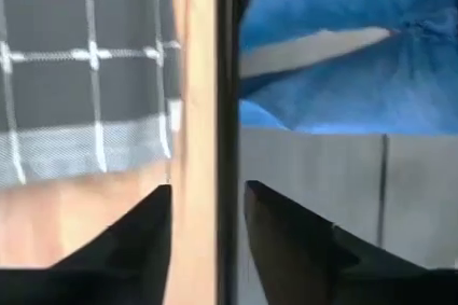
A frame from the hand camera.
In the tool frame, what is the left/right and up/down move toward the checked grey towel @ column 8, row 45? I need it in mm.
=> left by 82 mm, then up by 41 mm
The checked grey towel @ column 8, row 45 — how far ahead of the fingertips along the approach axis? I need it in mm.
=> approximately 50 mm
